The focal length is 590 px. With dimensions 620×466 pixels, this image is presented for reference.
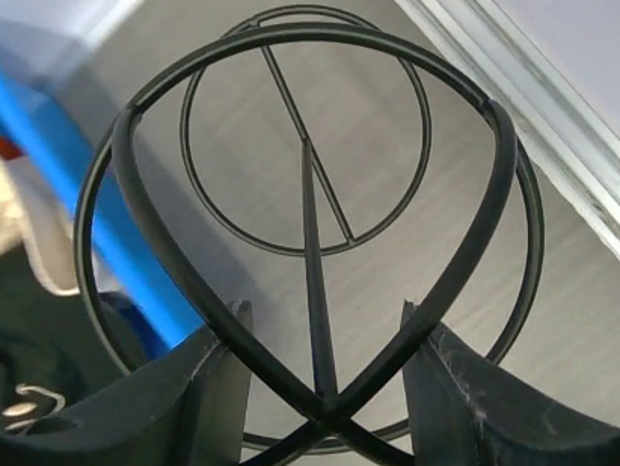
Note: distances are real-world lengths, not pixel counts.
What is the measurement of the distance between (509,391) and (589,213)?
41.3cm

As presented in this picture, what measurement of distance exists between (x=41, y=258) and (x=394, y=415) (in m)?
0.30

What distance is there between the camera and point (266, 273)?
0.53 m

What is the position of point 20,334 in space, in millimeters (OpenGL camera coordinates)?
(-222, -78, -460)

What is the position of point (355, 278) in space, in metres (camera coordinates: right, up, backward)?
(0.039, -0.039, -0.507)

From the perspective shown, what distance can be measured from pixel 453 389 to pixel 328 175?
0.43 m

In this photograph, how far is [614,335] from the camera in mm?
448

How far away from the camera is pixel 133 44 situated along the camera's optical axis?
1.847 ft

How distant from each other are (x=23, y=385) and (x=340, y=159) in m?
0.32

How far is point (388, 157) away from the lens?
1.628 feet

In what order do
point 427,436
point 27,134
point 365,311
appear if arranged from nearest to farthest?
point 427,436 → point 27,134 → point 365,311

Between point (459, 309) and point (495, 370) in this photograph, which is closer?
point (495, 370)

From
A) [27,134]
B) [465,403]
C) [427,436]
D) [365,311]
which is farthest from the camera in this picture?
[365,311]

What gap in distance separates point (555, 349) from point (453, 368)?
40.8cm

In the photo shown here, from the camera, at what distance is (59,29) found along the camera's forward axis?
0.56 meters

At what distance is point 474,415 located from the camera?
0.252 feet

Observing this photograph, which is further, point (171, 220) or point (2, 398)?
point (171, 220)

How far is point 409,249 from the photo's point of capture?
0.49 meters

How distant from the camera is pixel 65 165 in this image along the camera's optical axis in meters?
0.45

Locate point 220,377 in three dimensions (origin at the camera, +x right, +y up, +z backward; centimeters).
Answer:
(-1.6, -2.7, -11.0)

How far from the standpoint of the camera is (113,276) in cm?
44.3

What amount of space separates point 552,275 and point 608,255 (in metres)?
0.04

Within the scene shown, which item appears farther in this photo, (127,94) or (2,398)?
(127,94)
